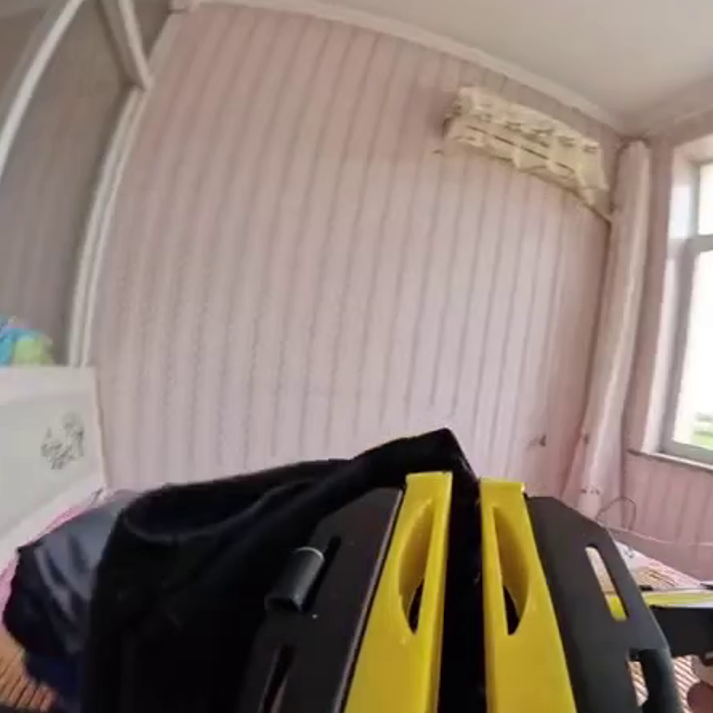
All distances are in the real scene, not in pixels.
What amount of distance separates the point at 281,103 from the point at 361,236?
90.8cm

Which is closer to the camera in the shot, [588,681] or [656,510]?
[588,681]

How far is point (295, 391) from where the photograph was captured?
2.399 m

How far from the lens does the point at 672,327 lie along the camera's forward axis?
2.384 metres

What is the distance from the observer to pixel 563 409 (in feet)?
8.690

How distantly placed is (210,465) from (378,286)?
1.289 meters

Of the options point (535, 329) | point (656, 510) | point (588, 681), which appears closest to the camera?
point (588, 681)

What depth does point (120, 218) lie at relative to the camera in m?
2.251

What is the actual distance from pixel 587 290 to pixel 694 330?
29.89 inches

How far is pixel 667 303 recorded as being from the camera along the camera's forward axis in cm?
238.2

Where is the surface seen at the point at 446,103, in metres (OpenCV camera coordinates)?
(0.453, -1.570, 2.582)

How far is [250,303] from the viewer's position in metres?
2.382

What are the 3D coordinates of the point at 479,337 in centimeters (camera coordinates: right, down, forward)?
(70.5, -12.6, 257.6)

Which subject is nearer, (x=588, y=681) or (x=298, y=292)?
(x=588, y=681)

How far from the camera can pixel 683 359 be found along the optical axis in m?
2.357

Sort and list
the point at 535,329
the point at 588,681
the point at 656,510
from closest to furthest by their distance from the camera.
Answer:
the point at 588,681, the point at 656,510, the point at 535,329

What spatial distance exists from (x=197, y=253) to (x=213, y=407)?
2.577 ft

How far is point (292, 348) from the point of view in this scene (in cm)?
240.8

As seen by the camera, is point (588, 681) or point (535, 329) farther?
point (535, 329)

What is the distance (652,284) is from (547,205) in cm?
83.5

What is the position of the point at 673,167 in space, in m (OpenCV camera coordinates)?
(1.963, -1.400, 2.431)

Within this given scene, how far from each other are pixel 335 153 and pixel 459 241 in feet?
2.797

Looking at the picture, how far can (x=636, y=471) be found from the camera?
2245mm
